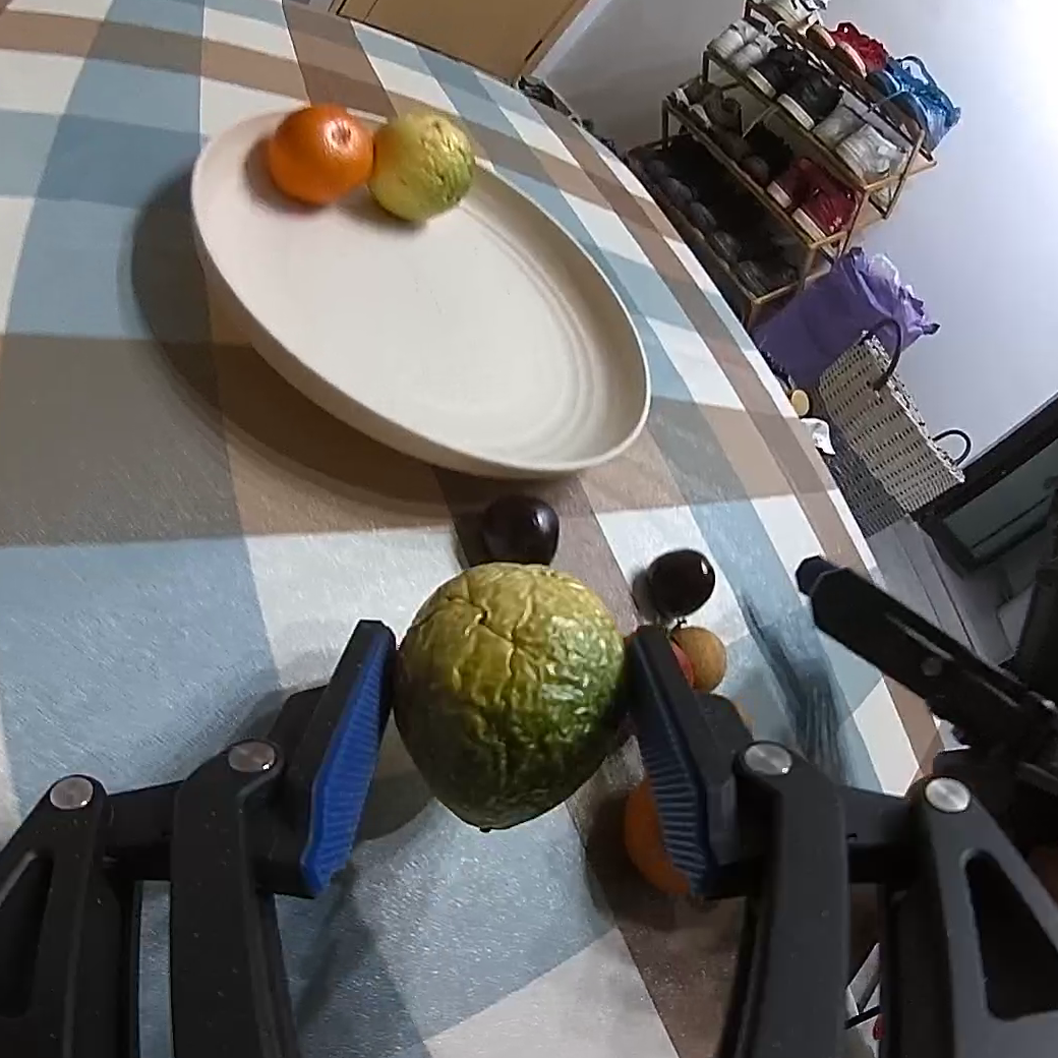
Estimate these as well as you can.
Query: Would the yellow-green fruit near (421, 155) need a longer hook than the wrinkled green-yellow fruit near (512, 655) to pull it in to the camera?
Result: yes
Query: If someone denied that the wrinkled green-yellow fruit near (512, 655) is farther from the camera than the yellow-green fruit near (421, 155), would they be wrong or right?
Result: right
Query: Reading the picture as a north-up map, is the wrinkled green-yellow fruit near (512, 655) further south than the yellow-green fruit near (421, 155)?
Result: yes
